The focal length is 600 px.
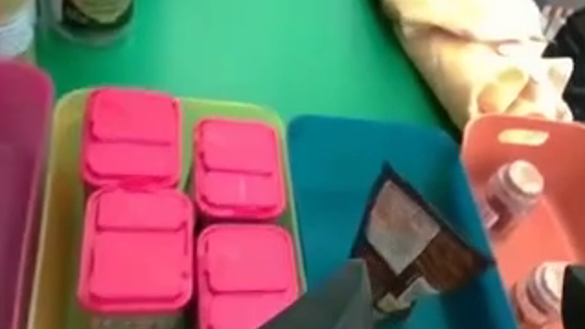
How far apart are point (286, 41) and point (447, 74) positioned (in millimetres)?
149

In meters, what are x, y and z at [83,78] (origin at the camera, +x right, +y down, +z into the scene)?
(-0.144, -0.061, 0.464)

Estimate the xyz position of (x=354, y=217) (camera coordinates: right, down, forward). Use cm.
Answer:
(4.6, 3.9, 44.0)

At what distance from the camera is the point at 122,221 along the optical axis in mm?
304

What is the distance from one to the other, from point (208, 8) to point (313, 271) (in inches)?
10.54

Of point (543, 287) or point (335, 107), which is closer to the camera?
point (543, 287)

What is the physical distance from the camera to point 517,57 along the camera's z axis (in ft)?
1.76

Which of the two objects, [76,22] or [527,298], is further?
[76,22]

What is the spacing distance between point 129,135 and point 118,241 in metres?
0.06

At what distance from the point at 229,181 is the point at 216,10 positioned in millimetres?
265

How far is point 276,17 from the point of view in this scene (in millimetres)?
568

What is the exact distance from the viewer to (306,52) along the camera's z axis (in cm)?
54.8

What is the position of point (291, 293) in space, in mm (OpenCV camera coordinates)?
(1, 64, 302)

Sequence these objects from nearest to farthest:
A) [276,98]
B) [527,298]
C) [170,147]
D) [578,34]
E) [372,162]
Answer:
[170,147], [527,298], [372,162], [276,98], [578,34]

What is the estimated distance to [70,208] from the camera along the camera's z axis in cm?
33.9

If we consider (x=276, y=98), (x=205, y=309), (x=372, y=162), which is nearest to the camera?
(x=205, y=309)

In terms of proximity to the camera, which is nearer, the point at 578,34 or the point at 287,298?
the point at 287,298

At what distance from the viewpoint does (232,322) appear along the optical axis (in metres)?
0.28

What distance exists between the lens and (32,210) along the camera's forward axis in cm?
31.6

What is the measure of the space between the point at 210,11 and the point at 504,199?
30.1cm

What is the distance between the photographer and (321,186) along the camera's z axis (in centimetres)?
44.7

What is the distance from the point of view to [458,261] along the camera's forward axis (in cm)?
32.2

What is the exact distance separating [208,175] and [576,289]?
0.842 ft
